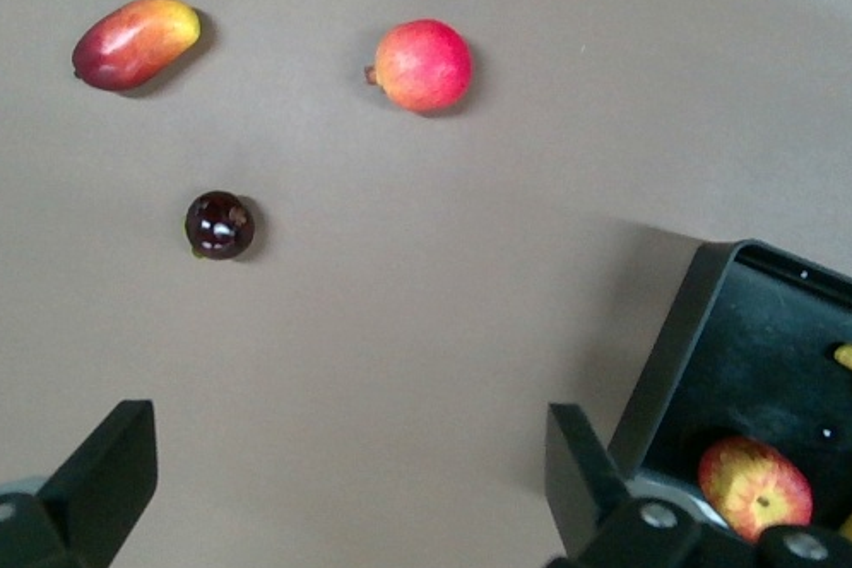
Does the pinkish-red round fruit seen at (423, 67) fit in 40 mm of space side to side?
no

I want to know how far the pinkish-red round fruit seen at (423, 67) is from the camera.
518 mm

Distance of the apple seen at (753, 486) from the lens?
486 mm

